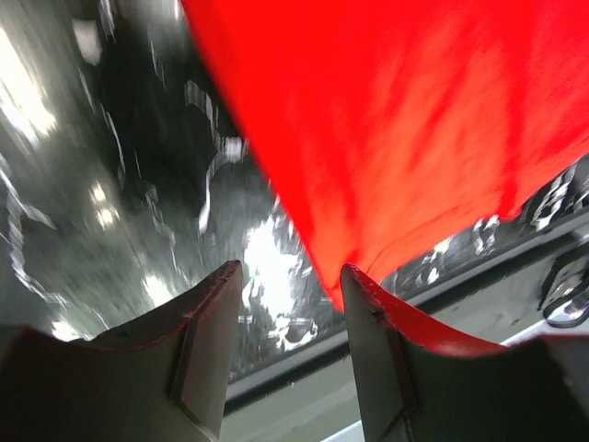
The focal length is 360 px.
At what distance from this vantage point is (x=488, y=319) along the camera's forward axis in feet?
1.10

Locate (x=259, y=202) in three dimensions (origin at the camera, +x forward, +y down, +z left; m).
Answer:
(0.160, -0.010, 0.016)

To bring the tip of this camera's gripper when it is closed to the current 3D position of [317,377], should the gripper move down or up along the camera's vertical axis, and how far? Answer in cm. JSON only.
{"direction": "down", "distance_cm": 9.6}

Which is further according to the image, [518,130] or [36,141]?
[518,130]

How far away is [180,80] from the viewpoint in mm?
119

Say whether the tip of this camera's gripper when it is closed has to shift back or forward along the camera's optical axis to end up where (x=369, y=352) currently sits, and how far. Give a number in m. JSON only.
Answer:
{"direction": "back", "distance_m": 0.056}

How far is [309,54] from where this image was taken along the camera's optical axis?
0.13m

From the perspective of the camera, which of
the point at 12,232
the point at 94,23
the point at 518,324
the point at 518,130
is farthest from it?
the point at 518,324

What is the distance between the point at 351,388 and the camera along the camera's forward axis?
0.30 m

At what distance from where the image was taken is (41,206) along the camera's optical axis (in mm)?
125

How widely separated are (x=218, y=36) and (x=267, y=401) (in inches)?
9.43

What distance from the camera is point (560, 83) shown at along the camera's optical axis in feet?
0.62

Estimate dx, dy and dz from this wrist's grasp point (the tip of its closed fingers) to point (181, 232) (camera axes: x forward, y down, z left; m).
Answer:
(0.004, -0.016, 0.047)

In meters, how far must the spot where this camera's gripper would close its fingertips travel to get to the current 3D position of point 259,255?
0.03

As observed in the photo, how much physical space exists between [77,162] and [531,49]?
203 millimetres

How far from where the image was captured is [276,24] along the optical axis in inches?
4.65

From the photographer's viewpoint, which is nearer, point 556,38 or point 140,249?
point 140,249

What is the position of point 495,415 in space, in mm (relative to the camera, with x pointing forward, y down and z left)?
(42, 22, -23)

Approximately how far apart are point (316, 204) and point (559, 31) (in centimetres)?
14.3

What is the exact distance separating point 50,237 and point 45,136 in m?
0.04

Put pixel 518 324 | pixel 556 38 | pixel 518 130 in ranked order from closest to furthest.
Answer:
pixel 556 38, pixel 518 130, pixel 518 324

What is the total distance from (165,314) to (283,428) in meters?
0.25

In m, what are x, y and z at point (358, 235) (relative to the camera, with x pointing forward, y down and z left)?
(0.193, 0.006, -0.033)

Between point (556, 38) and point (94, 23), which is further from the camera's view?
point (556, 38)

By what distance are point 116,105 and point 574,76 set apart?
0.23 m

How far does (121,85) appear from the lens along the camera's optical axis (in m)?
0.11

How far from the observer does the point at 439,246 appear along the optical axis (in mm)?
237
